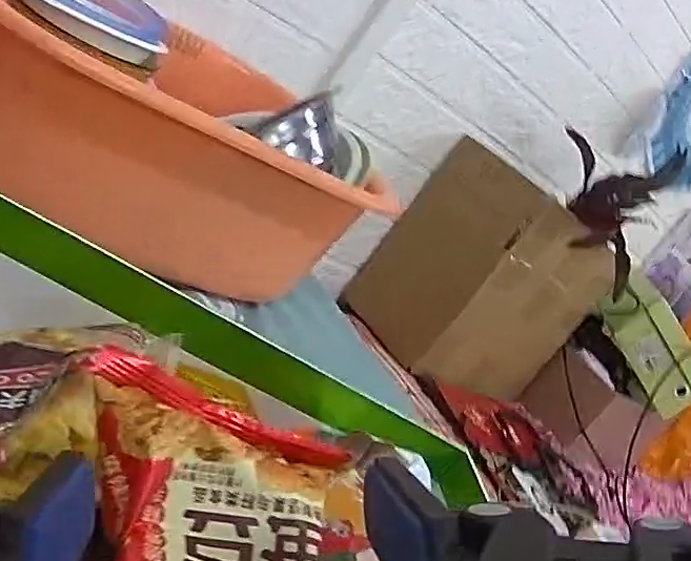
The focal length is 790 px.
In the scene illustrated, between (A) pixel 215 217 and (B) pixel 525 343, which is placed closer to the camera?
(A) pixel 215 217

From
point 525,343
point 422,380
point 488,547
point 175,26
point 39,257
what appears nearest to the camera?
point 488,547

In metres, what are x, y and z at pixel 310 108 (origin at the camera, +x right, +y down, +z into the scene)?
(-0.020, -0.104, 0.468)

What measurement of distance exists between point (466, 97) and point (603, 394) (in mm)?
425

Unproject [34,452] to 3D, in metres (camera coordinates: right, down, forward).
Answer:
(-0.088, 0.049, 0.207)

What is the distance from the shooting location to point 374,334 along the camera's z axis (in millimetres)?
911

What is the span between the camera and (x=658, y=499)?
115.6 cm

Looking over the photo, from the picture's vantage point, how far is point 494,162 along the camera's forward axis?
86.7cm

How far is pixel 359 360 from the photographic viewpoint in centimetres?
59.5

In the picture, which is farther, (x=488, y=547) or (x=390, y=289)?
(x=390, y=289)

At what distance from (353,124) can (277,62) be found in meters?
0.126

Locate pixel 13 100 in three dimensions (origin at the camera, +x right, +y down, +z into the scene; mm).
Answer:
(-167, -93, 366)

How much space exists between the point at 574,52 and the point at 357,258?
1.234 ft

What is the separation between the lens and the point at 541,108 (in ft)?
3.101

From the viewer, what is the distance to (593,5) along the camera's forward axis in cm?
88.5

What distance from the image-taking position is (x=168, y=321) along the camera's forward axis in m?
0.325

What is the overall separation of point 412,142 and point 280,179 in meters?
0.450

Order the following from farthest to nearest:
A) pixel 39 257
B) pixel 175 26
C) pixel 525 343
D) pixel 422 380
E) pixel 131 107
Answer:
pixel 525 343 → pixel 422 380 → pixel 175 26 → pixel 131 107 → pixel 39 257

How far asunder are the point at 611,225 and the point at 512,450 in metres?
0.280

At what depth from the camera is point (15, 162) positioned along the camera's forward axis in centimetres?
38.5

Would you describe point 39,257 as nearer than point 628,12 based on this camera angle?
Yes

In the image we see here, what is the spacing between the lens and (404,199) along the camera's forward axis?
92.4cm

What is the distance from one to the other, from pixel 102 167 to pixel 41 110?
1.82 inches
